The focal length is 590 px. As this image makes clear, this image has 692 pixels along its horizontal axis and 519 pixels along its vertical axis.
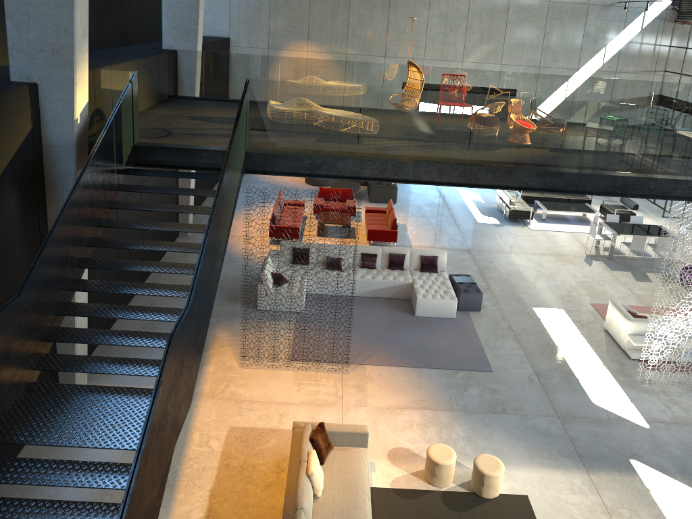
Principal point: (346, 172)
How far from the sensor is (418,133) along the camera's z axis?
14477 mm

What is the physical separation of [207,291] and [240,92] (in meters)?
24.5

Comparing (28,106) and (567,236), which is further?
(567,236)

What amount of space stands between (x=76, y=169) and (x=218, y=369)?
4.22 metres

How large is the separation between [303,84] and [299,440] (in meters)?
21.9

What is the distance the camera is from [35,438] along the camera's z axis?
18.6 ft

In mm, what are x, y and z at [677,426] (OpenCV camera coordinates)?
(5308, 4054, 9495)

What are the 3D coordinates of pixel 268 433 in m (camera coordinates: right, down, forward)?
(-1.14, 3.83, 8.71)

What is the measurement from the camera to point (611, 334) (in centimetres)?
1207

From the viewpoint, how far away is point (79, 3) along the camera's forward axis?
772cm

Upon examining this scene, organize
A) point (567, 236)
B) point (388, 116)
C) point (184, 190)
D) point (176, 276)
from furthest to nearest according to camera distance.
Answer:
1. point (567, 236)
2. point (388, 116)
3. point (176, 276)
4. point (184, 190)

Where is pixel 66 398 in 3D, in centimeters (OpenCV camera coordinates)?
(-295, 238, 625)

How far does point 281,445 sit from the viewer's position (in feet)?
27.8

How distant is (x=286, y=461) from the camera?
820 cm

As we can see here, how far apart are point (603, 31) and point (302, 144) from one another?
1222cm

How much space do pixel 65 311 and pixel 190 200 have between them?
8.62 meters

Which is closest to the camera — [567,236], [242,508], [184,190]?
[242,508]

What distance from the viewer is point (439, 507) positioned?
758 cm

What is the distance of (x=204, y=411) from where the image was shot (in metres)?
9.09

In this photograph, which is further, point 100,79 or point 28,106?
point 100,79

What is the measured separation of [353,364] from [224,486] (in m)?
3.40

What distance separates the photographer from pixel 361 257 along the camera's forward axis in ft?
44.5
